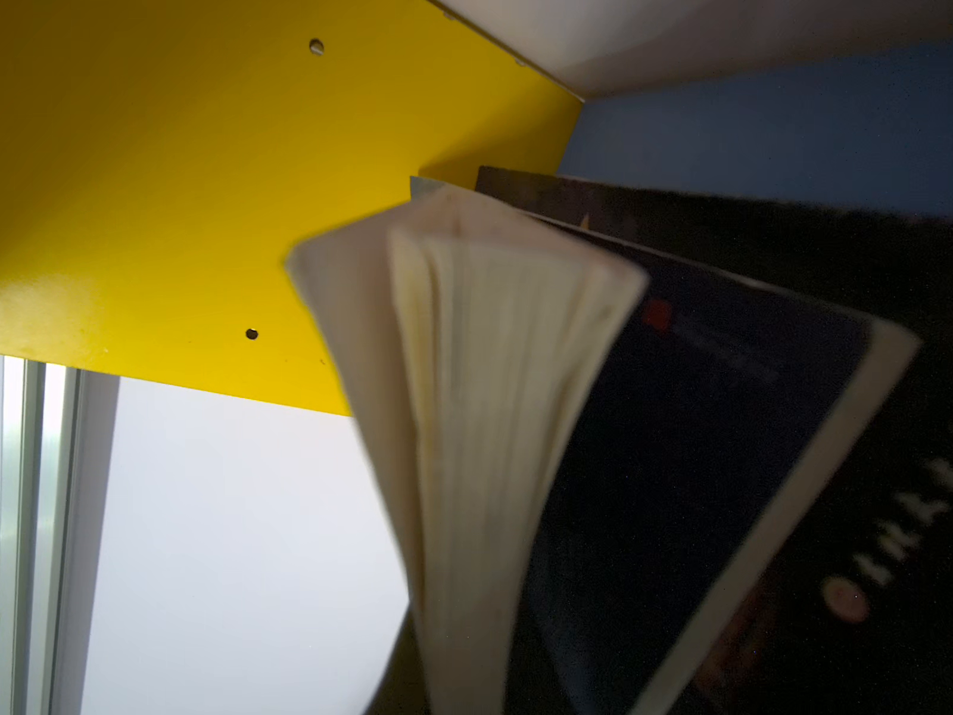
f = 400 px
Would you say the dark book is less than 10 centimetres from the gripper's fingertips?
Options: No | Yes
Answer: Yes
